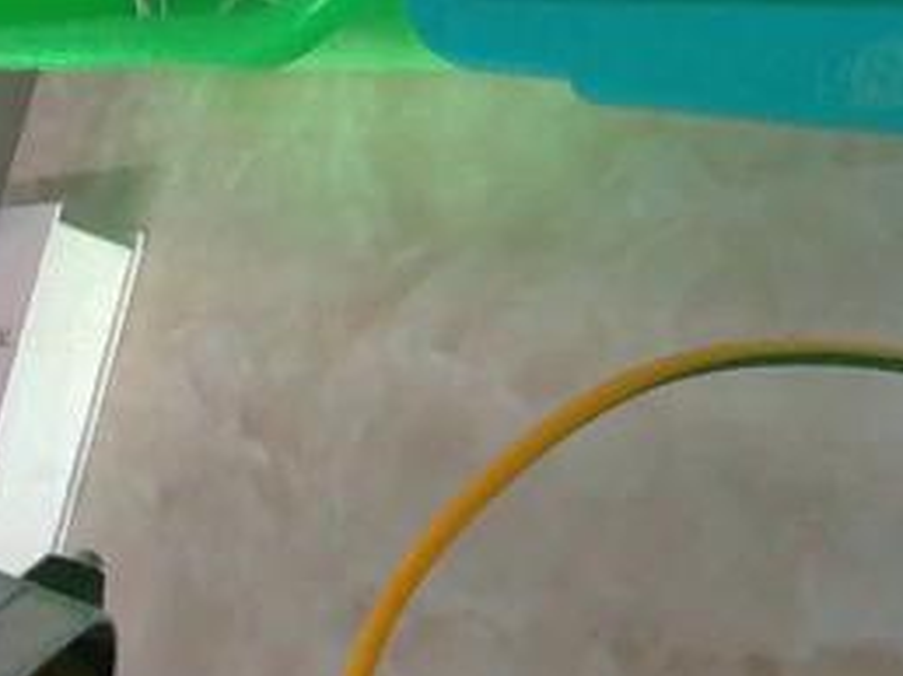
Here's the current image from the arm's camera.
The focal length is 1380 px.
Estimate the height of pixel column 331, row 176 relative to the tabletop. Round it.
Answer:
0cm.
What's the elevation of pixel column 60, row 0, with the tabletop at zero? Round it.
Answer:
4cm.
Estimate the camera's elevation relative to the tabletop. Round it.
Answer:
25cm.
